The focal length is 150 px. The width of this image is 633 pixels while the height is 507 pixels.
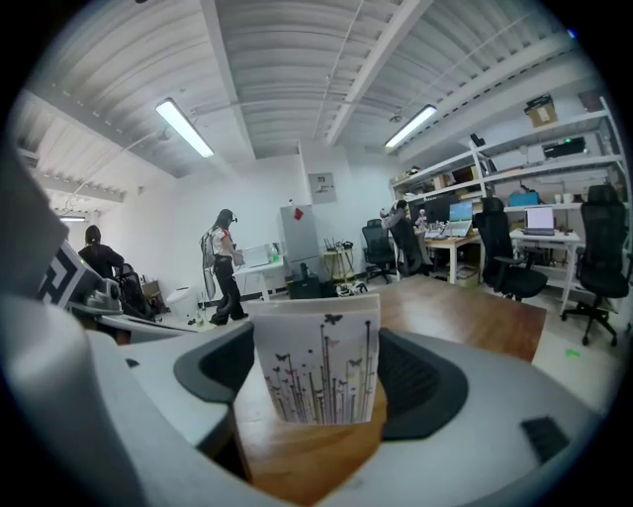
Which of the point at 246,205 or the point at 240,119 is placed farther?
the point at 246,205

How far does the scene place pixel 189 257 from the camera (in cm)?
241.0

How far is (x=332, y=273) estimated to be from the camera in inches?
101.36

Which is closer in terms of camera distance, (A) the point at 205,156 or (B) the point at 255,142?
(A) the point at 205,156

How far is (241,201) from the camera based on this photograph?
2.563 metres

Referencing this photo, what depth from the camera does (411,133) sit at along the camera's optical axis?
246.5 cm

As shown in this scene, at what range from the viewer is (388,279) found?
247.2 centimetres

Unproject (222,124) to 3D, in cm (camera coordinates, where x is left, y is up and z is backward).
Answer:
(140.5, 190.2, -161.7)

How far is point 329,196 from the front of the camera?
2.710 meters

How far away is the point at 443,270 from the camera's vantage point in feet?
5.134

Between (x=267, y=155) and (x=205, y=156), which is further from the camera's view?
(x=267, y=155)

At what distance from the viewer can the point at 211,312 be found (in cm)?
230.1

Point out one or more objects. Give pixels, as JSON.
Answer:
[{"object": "white card", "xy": [316, 371]}]

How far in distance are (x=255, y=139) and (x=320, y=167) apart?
133.5cm

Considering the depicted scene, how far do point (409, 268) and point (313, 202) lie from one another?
1911mm

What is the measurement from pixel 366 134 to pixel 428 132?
137.1cm

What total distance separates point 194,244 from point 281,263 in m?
2.051

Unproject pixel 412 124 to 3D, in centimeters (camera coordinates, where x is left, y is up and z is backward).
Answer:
(-146.5, 191.7, -161.4)
